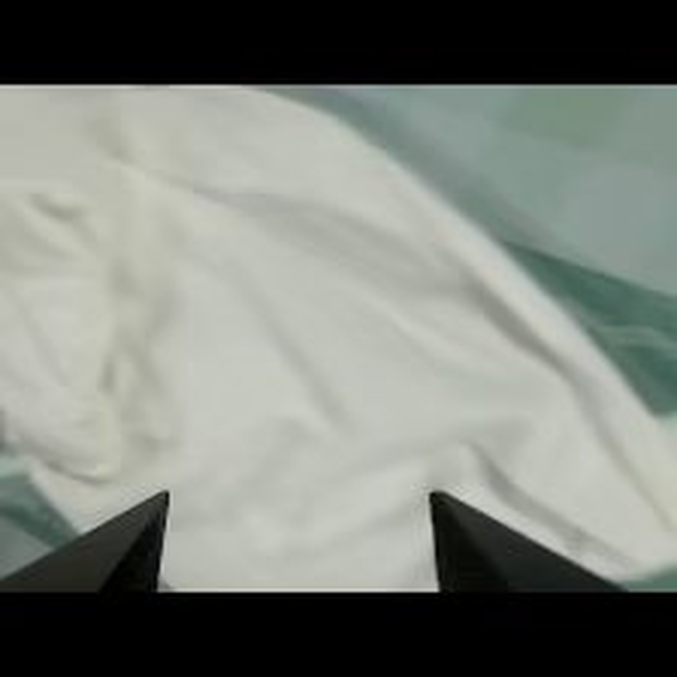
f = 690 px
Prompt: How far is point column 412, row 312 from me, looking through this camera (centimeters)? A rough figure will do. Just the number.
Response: 31

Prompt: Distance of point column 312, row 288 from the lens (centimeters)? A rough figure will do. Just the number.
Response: 33

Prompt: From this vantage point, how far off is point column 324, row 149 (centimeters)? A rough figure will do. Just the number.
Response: 31

